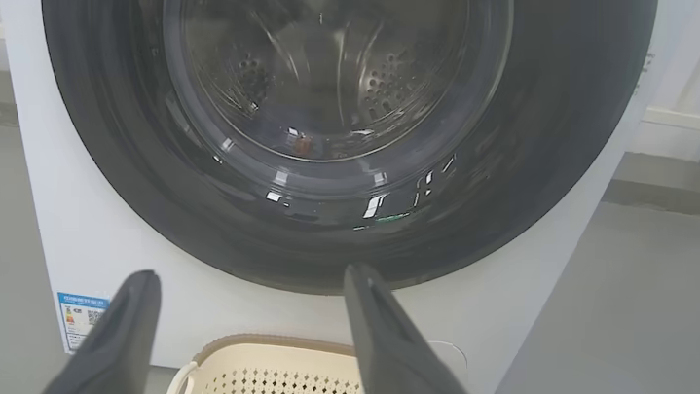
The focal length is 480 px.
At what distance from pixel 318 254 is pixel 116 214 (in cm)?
21.7

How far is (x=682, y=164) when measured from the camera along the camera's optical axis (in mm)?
1468

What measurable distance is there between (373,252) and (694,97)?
1304mm

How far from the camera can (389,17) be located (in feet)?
1.354

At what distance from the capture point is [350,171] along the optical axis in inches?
18.76

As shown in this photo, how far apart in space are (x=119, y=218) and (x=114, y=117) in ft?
0.425

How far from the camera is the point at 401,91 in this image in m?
0.446

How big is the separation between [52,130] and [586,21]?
18.17 inches

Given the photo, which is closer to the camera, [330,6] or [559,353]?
[330,6]

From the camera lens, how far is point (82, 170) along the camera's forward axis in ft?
1.429

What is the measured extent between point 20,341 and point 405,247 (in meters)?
0.538

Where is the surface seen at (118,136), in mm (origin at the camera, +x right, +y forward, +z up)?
(-205, 394, 54)

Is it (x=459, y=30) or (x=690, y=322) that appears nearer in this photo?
(x=459, y=30)

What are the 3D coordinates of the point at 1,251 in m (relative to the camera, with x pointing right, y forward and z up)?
(-0.592, 0.716, -0.095)

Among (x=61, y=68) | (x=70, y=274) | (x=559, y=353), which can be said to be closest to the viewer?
(x=61, y=68)

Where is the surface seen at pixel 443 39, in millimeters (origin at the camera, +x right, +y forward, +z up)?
(78, 418, 133)

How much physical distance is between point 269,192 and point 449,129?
6.97 inches

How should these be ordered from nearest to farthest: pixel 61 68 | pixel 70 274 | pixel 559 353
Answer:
pixel 61 68
pixel 70 274
pixel 559 353

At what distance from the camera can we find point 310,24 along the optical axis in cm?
41.6

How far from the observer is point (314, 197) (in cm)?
46.6

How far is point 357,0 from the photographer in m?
0.405

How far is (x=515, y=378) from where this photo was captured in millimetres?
719

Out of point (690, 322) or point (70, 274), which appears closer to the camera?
point (70, 274)
